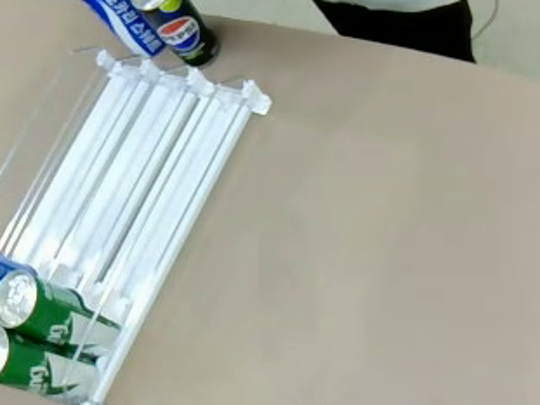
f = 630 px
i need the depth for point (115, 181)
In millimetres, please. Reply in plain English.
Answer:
Point (115, 181) lies at roughly 699 mm from the camera.
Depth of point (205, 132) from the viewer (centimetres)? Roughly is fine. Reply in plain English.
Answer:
Point (205, 132) sits 68 cm from the camera.
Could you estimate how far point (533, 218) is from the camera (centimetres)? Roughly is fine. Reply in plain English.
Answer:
Along the camera's viewing axis, point (533, 218) is 52 cm out.
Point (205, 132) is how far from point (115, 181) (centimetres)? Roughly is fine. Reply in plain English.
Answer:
A straight line from point (115, 181) to point (205, 132) would be 12 cm long.
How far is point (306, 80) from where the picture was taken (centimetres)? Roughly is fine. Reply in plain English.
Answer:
From the viewpoint of this photo, point (306, 80) is 66 cm away.
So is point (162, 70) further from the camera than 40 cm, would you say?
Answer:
yes
